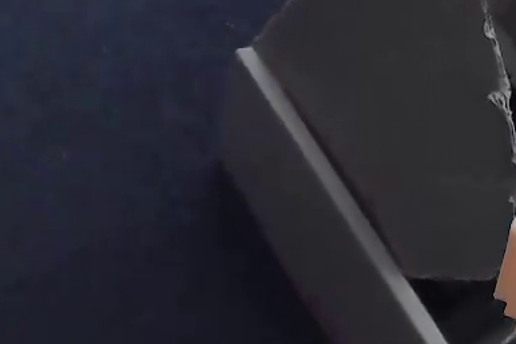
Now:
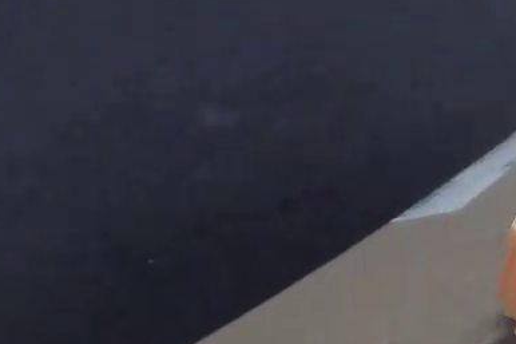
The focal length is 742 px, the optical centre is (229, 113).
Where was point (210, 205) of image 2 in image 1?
out of view
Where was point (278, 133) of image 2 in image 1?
out of view
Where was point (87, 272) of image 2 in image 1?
[166, 31]
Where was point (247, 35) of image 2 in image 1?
out of view
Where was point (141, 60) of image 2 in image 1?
out of view
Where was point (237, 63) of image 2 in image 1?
out of view
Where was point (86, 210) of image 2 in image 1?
out of view
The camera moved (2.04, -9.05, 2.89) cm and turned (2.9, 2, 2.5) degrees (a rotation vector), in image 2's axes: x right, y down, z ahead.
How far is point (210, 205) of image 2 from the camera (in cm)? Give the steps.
Same point in image 1: out of view, so can't triangulate
Estimated depth ≈ 34.3 cm
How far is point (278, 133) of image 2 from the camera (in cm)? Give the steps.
Same point in image 1: out of view, so can't triangulate
Estimated depth ≈ 36.7 cm
